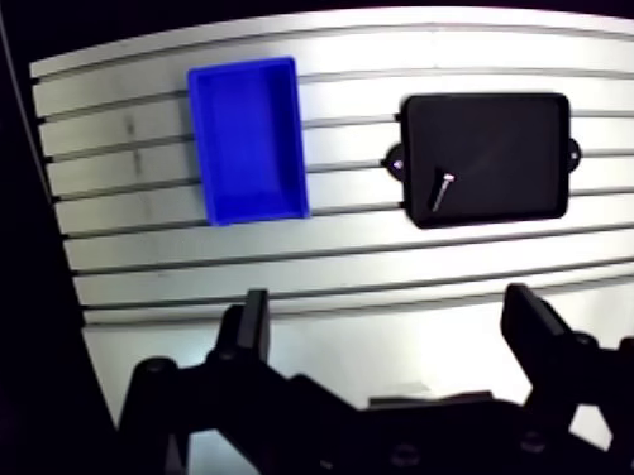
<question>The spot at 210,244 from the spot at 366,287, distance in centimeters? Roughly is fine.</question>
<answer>19 cm</answer>
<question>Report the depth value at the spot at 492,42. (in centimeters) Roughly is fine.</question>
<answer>49 cm</answer>
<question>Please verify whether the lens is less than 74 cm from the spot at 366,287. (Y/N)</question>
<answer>Y</answer>
